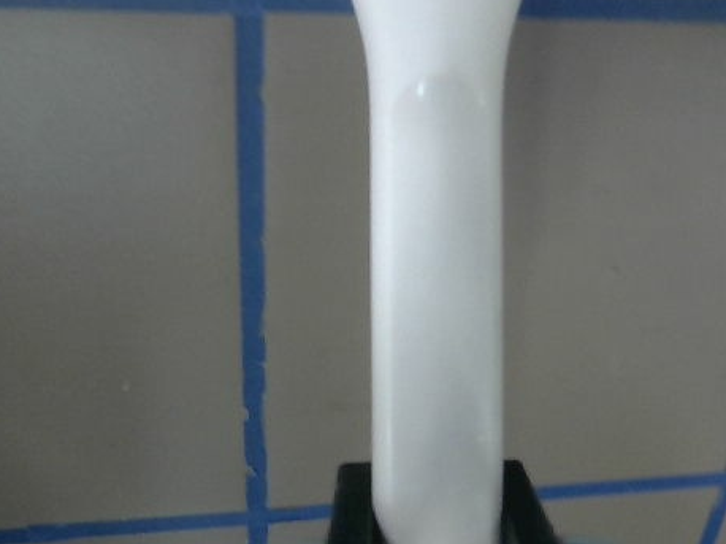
The camera's distance to point (303, 490) comes out to 0.357 metres.
The camera's distance to point (714, 134) comes out to 0.292 metres.
The camera's distance to point (230, 516) comes out to 0.358 metres.
The camera's distance to point (530, 409) comes out to 0.354 metres.
The camera's distance to point (7, 322) comes out to 0.286 metres.
